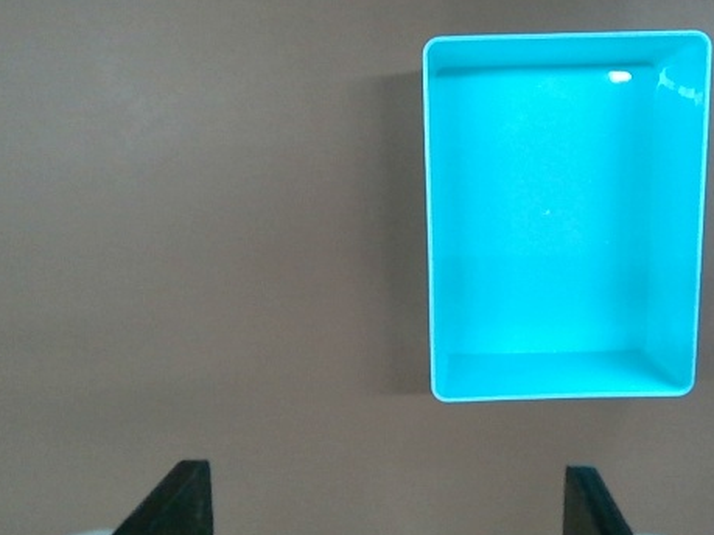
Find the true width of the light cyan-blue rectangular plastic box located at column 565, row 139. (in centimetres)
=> 25.9 centimetres
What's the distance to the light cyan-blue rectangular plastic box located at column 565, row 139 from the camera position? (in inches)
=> 24.0 inches
